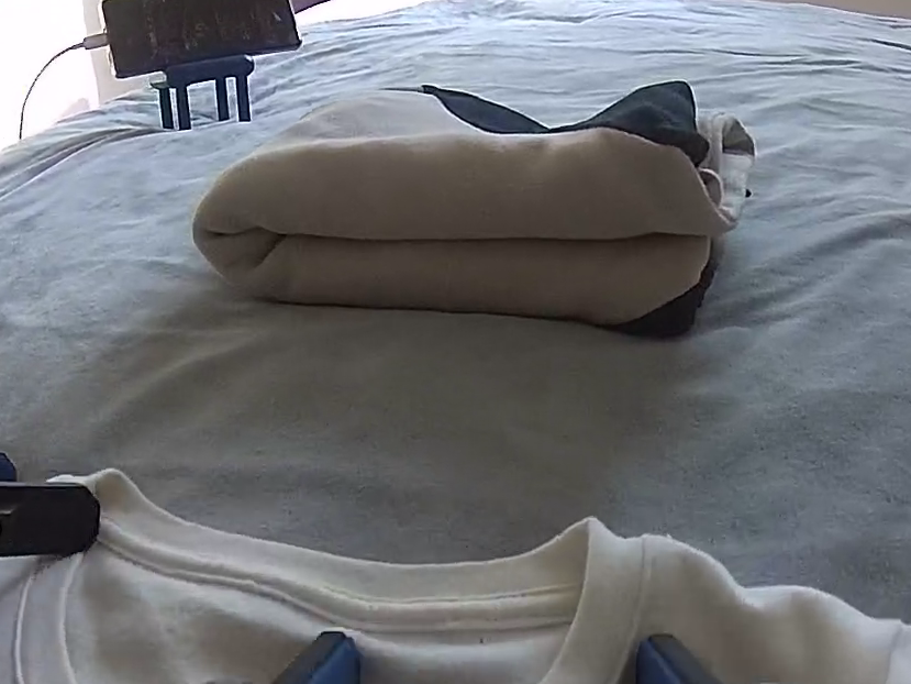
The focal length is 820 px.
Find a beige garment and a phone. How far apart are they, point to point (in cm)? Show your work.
Beige garment: at (380, 199), depth ~ 26.3 cm
Phone: at (155, 30), depth ~ 54.2 cm
Gap across the image ~ 33.8 cm
Depth gap = 54.2 - 26.3 = 27.9 cm
Distance = sqrt(gap across the image**2 + depth gap**2) = sqrt(33.8**2 + 27.9**2) = 43.8 cm
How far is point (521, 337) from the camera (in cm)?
26.2
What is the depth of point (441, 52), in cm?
70.8
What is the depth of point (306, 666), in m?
0.119
